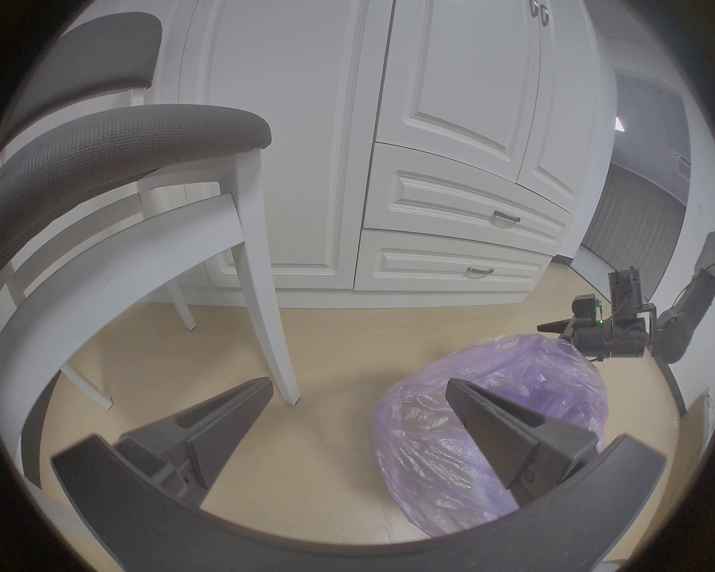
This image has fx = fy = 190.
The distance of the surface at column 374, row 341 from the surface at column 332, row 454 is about 0.293 m.
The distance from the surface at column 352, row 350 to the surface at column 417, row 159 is 0.464 m.
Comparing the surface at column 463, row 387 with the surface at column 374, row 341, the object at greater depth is the surface at column 374, row 341.
